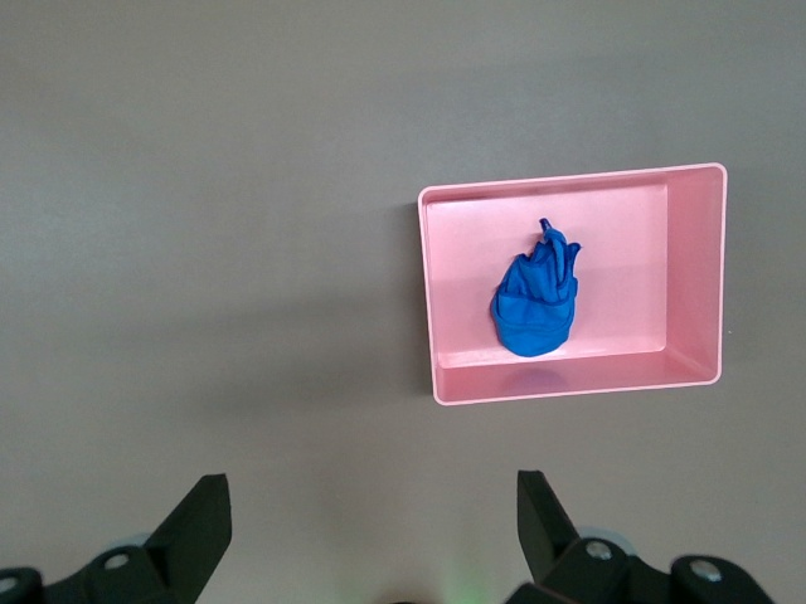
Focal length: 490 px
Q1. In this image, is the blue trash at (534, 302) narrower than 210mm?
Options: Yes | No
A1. Yes

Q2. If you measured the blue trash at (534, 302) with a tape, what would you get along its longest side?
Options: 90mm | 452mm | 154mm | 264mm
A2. 154mm

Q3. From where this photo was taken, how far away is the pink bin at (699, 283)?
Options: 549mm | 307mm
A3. 549mm

